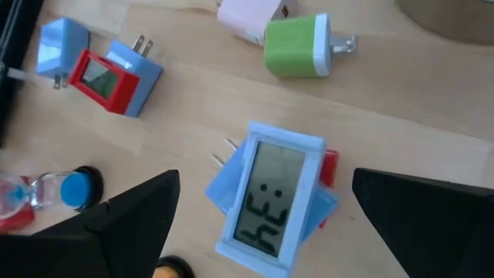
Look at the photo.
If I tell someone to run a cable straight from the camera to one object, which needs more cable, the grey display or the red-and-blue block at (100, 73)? The red-and-blue block
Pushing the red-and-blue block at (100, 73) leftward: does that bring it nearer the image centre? No
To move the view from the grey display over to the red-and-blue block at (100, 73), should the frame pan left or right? Left
